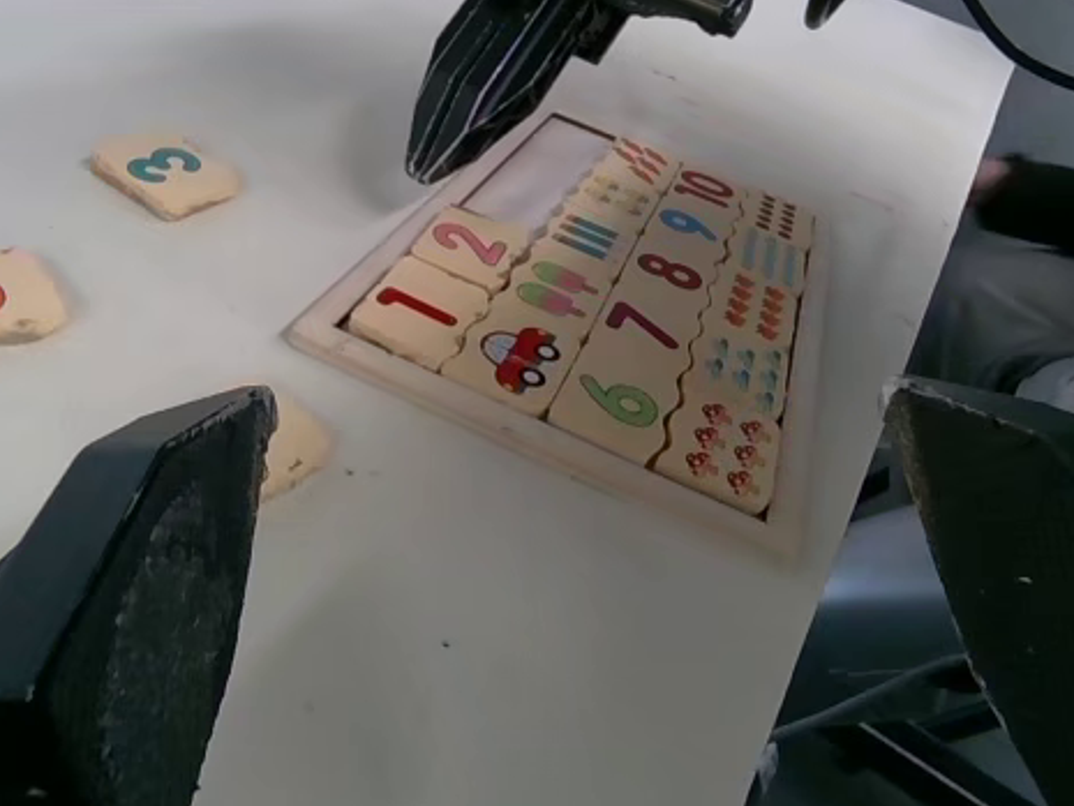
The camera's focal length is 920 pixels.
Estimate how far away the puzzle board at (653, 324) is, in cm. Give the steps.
Real size: about 12.9 cm
Edge pixels: (405, 224), (814, 390)
Apparent size = sqrt((814 - 405)^2 + (390 - 224)^2) = 441 px
Depth = focal length * real size / apparent size = 920 * 12.9 / 441 = 26.9 cm
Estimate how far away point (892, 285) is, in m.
0.34
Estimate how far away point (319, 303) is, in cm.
23.5
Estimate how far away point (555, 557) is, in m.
0.19
